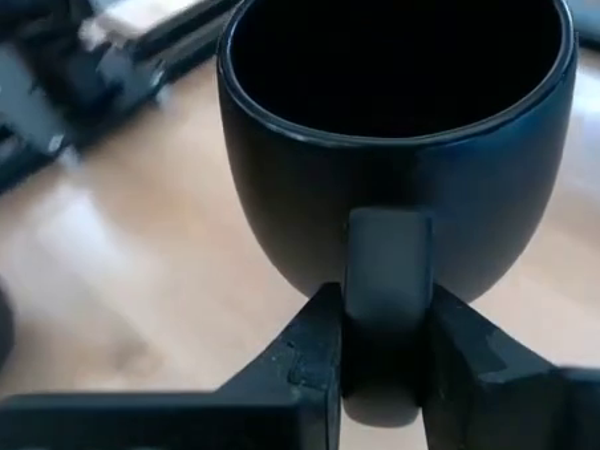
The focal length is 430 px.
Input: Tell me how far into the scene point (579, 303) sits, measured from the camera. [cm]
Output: Depth: 26 centimeters.
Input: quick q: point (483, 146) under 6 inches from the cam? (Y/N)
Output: Y
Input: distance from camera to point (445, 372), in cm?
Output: The depth is 7 centimeters.
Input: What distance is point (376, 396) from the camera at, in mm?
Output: I'd estimate 86 millimeters.
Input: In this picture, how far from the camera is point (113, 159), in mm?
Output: Depth: 385 millimeters.
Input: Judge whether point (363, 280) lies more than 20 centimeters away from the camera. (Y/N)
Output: N
